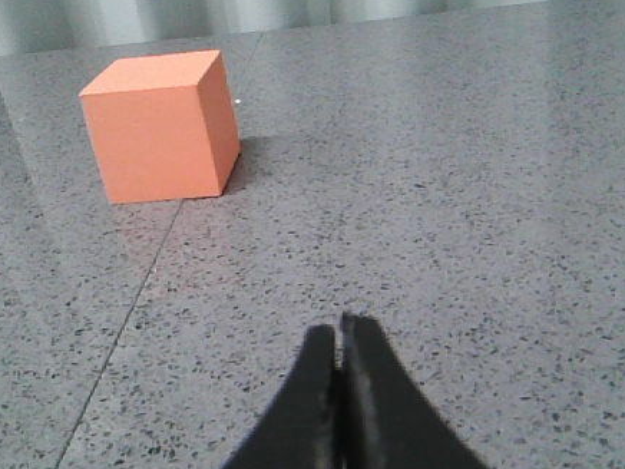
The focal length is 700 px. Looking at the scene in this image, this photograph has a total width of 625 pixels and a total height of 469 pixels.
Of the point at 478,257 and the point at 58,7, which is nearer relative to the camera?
the point at 478,257

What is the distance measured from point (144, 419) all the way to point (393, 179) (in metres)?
0.18

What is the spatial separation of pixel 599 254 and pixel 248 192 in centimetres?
17.5

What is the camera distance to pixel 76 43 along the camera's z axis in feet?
2.41

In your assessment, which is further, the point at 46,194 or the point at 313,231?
the point at 46,194

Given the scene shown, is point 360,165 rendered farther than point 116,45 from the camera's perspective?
No

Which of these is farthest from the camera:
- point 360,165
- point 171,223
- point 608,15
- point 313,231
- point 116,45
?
point 116,45

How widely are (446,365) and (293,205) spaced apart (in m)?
0.14

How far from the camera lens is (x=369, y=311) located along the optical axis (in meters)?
0.27

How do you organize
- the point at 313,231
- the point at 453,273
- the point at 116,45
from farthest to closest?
1. the point at 116,45
2. the point at 313,231
3. the point at 453,273

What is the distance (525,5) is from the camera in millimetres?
651

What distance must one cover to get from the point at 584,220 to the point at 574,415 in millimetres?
117

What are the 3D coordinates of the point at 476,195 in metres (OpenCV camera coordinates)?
(0.079, -0.019, 0.336)

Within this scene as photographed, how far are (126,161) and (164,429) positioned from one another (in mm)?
174

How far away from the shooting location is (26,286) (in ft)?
1.04

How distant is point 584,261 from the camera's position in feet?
0.92

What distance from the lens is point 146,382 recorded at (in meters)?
0.25

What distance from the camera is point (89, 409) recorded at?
0.796ft

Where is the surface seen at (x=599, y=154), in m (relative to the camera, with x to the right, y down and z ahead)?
(0.148, -0.041, 0.358)

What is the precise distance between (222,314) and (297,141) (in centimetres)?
17.1

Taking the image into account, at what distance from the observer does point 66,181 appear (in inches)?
16.21

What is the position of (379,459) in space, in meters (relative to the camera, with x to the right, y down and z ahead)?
(0.007, 0.024, 0.077)

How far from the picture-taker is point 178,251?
327 millimetres
